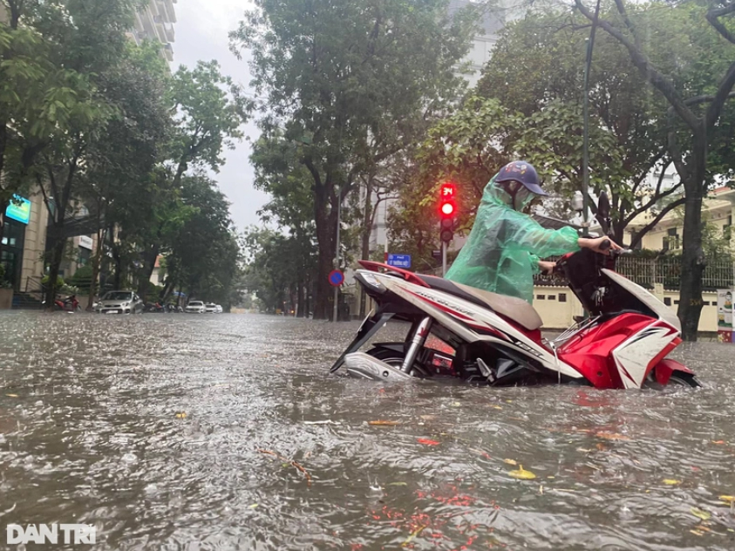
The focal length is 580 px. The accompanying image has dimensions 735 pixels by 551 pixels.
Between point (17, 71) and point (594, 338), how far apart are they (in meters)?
11.8

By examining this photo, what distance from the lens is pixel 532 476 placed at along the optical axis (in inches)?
81.3

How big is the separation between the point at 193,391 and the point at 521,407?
2078 millimetres

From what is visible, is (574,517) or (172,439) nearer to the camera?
(574,517)

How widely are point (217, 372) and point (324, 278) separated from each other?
1898 centimetres

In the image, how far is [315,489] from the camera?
1.88m

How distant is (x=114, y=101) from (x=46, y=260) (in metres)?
10.8

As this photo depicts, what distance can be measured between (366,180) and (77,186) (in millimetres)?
13191

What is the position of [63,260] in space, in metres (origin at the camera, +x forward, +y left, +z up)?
(32.28, 16.95, 0.85)

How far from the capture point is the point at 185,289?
2258 inches

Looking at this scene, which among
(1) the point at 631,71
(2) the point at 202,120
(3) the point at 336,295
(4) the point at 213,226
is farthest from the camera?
(4) the point at 213,226

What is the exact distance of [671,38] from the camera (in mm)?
16141

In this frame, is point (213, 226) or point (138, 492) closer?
point (138, 492)

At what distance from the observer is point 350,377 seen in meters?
4.56

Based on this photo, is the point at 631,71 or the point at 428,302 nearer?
the point at 428,302

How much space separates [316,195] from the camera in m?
23.7

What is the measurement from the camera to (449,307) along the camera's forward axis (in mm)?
4039

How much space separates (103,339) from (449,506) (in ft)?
25.2

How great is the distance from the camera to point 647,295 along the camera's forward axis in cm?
439

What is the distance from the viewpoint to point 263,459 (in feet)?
7.27

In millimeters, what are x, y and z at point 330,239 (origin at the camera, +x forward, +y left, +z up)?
(23797, 1540, 1486)

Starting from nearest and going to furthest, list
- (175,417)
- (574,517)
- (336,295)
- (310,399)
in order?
(574,517), (175,417), (310,399), (336,295)

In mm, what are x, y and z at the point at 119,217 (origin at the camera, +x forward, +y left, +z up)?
(25484, 10928, 2550)
